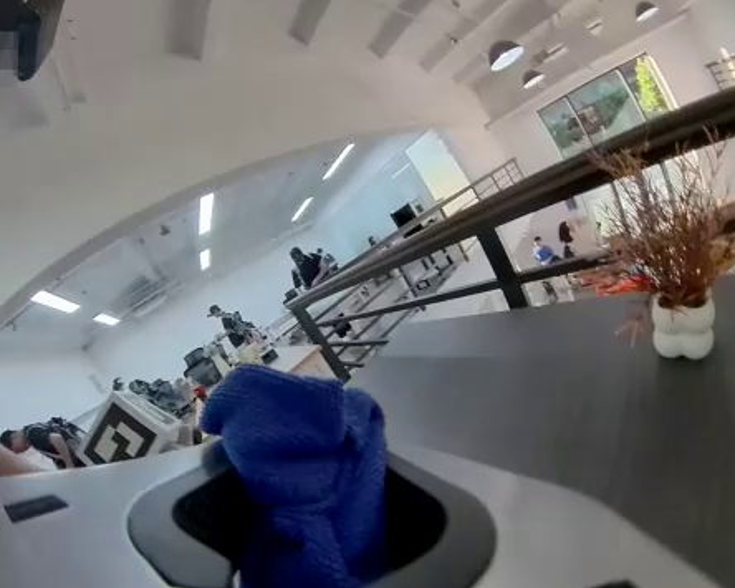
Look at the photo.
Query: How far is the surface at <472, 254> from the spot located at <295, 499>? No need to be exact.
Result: about 4.1 m
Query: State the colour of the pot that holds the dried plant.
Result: White
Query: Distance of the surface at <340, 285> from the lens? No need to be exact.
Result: about 1.2 m
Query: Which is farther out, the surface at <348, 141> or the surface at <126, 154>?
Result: the surface at <348, 141>
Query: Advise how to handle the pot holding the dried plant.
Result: Grip the pot gently, keep it upright and avoid the brittle stems.
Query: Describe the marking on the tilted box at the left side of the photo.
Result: It has a bold black square with a white angular symbol inside it.
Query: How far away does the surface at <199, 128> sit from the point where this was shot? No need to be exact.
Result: about 1.6 m
